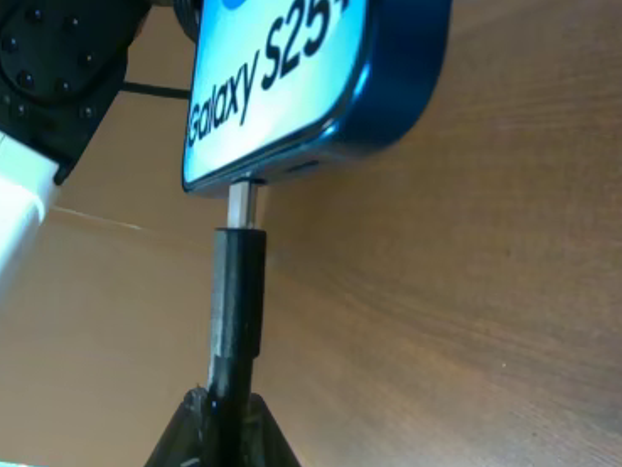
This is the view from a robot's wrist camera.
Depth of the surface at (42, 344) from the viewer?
~827 millimetres

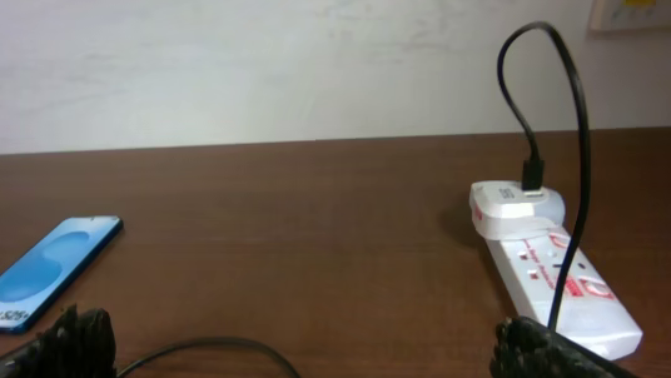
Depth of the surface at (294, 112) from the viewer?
~609 millimetres

